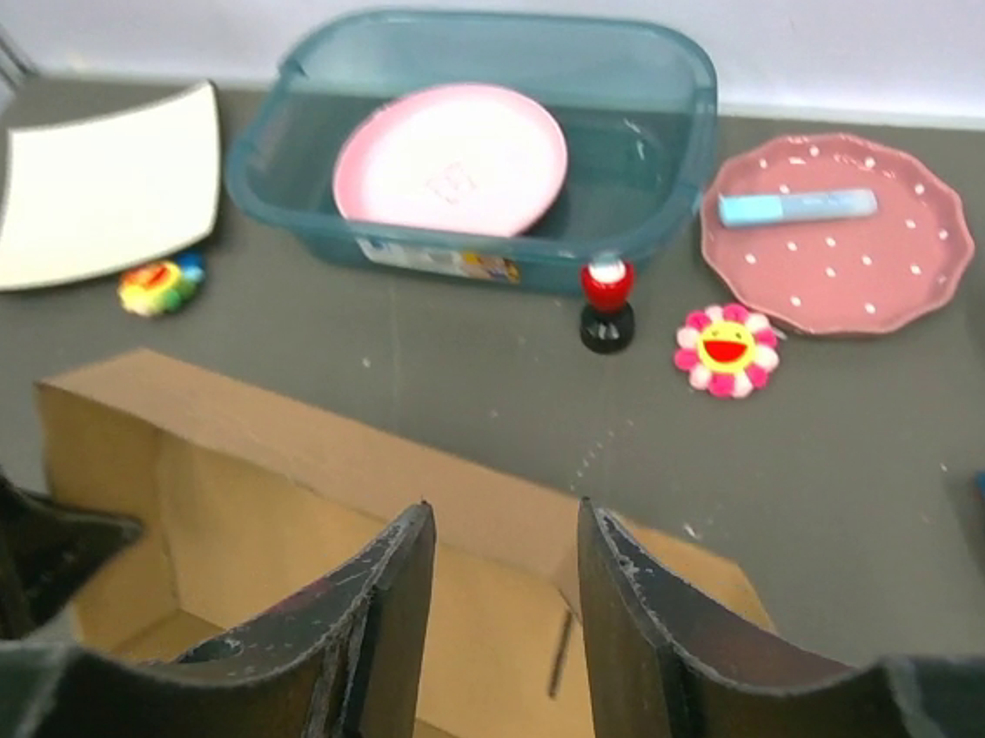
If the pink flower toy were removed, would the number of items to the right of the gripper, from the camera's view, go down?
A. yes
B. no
A. yes
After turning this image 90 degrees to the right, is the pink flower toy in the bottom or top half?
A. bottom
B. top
A. bottom
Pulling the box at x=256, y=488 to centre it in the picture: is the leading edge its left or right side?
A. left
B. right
B. right
